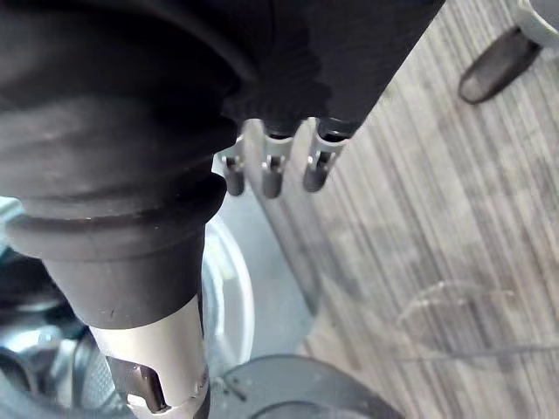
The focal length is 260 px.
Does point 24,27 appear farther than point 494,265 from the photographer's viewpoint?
No

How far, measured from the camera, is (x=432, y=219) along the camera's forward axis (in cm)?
54.2

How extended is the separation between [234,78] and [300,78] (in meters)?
0.03

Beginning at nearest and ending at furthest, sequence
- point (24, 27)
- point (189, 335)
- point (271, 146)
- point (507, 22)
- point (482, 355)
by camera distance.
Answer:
1. point (24, 27)
2. point (189, 335)
3. point (271, 146)
4. point (507, 22)
5. point (482, 355)

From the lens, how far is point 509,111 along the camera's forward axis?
445 millimetres

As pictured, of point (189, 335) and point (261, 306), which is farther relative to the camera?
point (261, 306)

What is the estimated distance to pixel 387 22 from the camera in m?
0.06

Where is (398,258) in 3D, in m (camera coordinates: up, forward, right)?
(-0.087, 0.595, 0.287)

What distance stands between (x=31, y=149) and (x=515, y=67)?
2.077 ft

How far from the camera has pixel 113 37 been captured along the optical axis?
38 mm

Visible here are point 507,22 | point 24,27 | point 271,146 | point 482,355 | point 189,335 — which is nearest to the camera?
point 24,27

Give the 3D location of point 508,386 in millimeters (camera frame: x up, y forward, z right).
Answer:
(-355, 548, 507)

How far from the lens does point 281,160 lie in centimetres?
16.4

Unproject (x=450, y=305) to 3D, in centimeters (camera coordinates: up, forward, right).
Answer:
(-18.3, 56.7, 38.6)

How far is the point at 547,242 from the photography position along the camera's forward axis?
1.515 ft

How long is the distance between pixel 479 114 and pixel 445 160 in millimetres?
90

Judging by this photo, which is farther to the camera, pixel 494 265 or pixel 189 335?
pixel 494 265

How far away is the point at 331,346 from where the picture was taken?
74.5 centimetres

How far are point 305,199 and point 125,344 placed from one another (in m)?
0.62

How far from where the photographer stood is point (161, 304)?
67mm

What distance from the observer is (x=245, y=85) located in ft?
0.24

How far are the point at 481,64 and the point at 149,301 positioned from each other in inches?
24.30

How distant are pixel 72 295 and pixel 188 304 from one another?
0.089 feet
